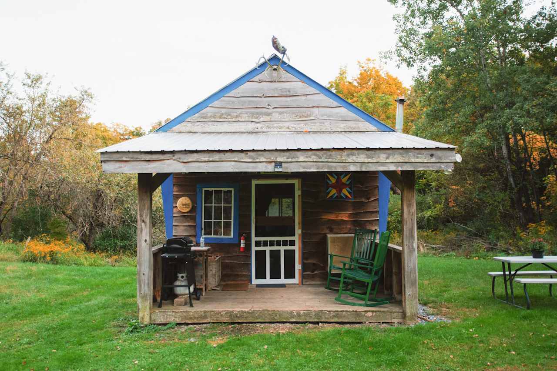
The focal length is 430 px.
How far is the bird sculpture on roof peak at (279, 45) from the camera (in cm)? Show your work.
Opposite edges: (271, 38), (285, 54)
Actual size ≈ 36.8 cm
Size in the image = √((285 − 271)² + (54 − 38)²) = 21 px
Depth = focal length × actual size ÷ size in the image = 430 × 36.8 ÷ 21 = 753.5 cm
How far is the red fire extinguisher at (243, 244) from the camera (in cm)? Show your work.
Opposite edges: (243, 234), (242, 252)
Actual size ≈ 30.4 cm
Size in the image = √((243 − 242)² + (252 − 234)²) = 18 px
Depth = focal length × actual size ÷ size in the image = 430 × 30.4 ÷ 18 = 726.2 cm
